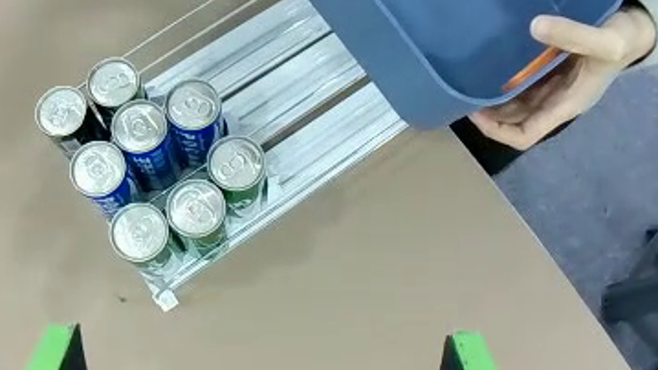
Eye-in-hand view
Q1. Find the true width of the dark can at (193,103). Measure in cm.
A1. 4.6 centimeters.

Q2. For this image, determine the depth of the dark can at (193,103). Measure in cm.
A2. 59.7 centimeters.

